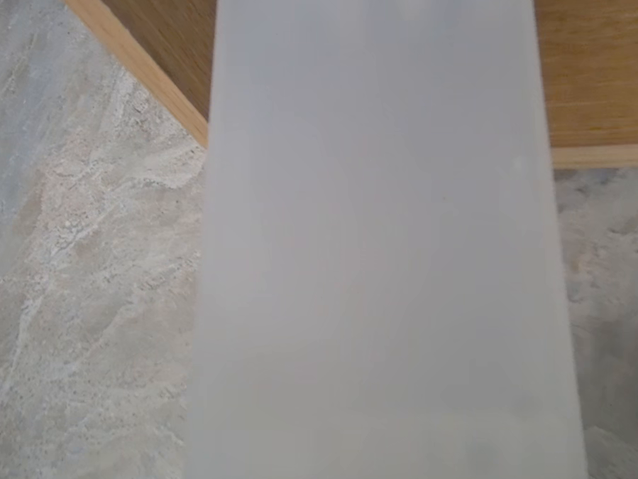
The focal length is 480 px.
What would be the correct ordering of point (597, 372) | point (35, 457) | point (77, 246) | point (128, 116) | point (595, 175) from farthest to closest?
1. point (128, 116)
2. point (77, 246)
3. point (35, 457)
4. point (595, 175)
5. point (597, 372)

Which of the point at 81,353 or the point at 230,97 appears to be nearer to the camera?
the point at 230,97

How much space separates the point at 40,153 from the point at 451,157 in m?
0.279

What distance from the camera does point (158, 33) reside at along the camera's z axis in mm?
161

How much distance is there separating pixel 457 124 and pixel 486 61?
14 mm

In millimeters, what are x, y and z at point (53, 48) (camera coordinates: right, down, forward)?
(-161, -110, 333)

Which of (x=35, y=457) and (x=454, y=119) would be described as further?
(x=35, y=457)

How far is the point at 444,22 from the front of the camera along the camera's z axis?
92mm

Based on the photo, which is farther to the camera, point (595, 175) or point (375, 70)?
point (595, 175)

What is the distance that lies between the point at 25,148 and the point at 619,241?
31.2cm

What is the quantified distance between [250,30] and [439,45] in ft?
0.122

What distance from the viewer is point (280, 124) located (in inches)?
3.62

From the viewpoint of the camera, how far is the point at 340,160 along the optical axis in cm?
8.8

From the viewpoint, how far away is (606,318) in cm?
14.1

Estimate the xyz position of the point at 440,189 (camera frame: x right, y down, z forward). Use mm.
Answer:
(22, -8, 82)

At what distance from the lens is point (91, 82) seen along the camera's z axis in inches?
11.96

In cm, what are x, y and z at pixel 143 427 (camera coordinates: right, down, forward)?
(-6.7, 7.0, 20.1)

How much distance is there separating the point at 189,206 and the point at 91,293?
0.193 ft

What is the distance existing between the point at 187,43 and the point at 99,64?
6.45 inches

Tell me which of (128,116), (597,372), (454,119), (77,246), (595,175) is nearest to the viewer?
(454,119)

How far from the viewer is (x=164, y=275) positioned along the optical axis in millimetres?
227

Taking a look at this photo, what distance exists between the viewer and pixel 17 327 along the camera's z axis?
0.253 m

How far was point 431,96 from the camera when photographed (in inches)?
3.46
